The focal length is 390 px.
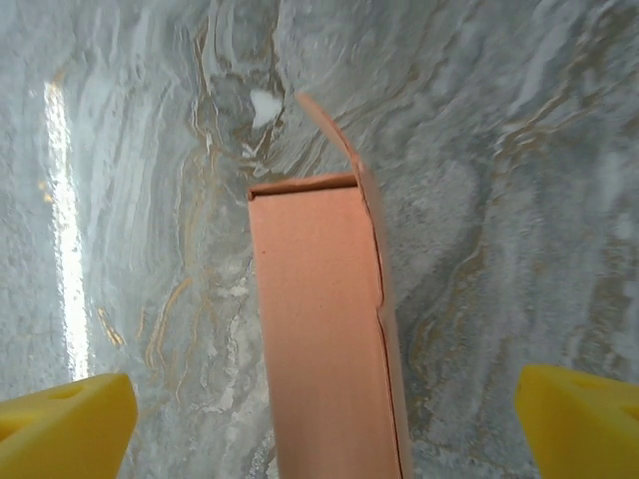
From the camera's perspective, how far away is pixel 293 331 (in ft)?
0.392

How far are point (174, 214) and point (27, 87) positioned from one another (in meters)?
0.103

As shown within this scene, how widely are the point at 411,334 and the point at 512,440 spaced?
90mm

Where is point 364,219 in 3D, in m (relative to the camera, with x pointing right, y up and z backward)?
(0.014, 0.007, -0.123)

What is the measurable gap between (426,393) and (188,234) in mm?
165

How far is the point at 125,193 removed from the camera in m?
0.213

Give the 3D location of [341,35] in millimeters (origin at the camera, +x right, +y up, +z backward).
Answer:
(12, 121, -229)

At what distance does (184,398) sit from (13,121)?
17.6cm

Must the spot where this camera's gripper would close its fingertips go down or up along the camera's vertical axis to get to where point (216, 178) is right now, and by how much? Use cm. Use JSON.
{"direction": "up", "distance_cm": 7.0}

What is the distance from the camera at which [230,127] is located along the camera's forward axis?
0.220m

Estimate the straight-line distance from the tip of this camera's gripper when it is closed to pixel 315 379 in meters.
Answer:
0.027

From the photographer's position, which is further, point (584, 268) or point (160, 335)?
point (584, 268)

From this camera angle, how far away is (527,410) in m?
0.091

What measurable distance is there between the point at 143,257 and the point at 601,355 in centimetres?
28.0

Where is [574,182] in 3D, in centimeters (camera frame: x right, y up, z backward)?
(15.9, 3.6, -24.2)

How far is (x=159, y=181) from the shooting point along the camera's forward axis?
0.705 feet

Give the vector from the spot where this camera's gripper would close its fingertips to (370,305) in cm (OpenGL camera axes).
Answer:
(1.4, 1.5, -2.8)

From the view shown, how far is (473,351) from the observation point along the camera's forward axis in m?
0.231

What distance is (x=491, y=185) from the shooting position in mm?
236

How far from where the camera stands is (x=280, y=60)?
0.224 m

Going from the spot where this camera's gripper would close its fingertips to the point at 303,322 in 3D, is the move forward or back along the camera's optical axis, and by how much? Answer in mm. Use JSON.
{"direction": "forward", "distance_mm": 26}

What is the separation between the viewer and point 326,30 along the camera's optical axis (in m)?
0.228

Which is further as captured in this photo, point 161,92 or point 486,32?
point 486,32

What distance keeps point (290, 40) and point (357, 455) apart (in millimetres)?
213

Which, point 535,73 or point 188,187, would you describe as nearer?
point 188,187
